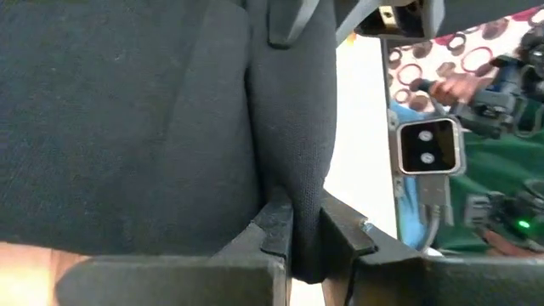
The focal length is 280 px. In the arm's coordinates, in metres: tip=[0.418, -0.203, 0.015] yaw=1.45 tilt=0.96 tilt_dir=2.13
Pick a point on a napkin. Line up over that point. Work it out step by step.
Napkin: pixel (303, 200)
Where the gripper would land: (260, 204)
Gap right in the picture ≈ -0.012 m (measured in the arm's xy plane; from this camera angle, the point appears right of the landing spot)
Gap up in the picture ≈ 0.001 m
Picture right, in the arm's axes = (cos(yaw), sin(yaw)) = (cos(1.45), sin(1.45)) = (0.121, 0.993)
Picture up, in the arm's axes = (-sin(yaw), cos(yaw)) = (-0.993, 0.121)
Move = gap right · picture right + gap up · picture up = -0.012 · (0.121, 0.993) + 0.001 · (-0.993, 0.121) = (-0.002, -0.012) m
Target = tip + move = (0.418, -0.203) + (-0.002, -0.012) = (0.416, -0.215) m
Distance to move = √((-0.002)² + (-0.012)²) = 0.012 m
Lined up to begin with (within 0.02 m)? 0.012 < 0.02, so yes
